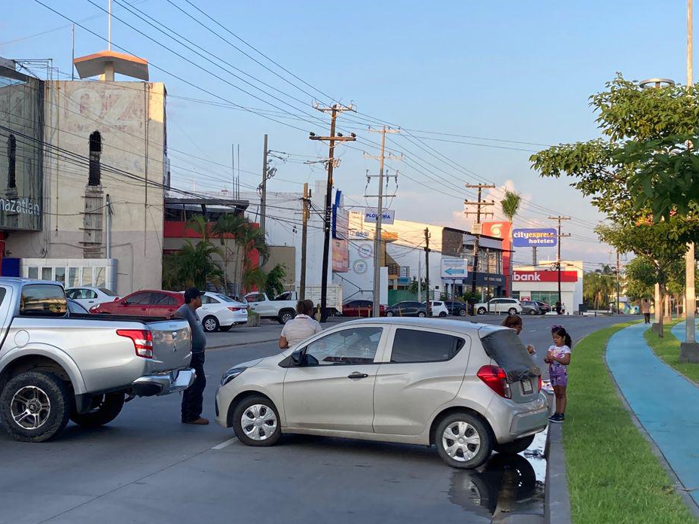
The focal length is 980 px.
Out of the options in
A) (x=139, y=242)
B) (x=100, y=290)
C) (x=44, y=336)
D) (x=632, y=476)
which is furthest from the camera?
(x=139, y=242)

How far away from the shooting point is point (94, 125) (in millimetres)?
50332

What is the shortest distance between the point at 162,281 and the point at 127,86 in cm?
1125

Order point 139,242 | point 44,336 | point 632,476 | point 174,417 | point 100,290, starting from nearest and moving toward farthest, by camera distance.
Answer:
point 632,476
point 44,336
point 174,417
point 100,290
point 139,242

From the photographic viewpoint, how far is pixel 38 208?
48.3 meters

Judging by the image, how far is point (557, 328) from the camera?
48.3 ft

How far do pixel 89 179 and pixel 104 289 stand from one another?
1066 centimetres

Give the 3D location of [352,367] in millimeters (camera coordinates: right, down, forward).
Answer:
(33, 1218, 11374)

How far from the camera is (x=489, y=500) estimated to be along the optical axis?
960 centimetres

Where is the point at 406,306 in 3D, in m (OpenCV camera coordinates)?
(3.79, 2.97, 66.93)

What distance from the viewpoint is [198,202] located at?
60.8m

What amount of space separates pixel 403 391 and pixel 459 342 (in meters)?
0.83

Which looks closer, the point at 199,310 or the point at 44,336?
the point at 44,336

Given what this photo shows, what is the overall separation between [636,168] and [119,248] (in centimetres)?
4537

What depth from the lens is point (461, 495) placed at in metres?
9.71

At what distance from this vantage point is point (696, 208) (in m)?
18.6

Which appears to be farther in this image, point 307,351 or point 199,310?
point 199,310

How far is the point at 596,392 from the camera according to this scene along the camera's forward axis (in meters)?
19.2

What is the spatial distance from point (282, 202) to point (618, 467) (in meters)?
70.2

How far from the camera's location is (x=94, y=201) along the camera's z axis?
166 feet

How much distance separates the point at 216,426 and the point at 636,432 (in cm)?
565

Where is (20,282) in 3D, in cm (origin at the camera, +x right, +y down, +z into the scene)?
(-420, 27, 1225)
